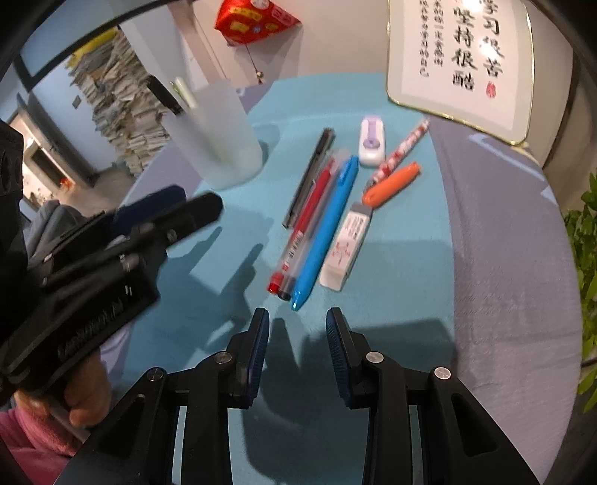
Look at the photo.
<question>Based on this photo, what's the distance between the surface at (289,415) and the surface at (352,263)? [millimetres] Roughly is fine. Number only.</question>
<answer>104</answer>
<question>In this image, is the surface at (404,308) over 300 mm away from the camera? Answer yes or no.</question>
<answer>No.</answer>
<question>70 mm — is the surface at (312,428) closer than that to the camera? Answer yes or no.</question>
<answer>No.</answer>
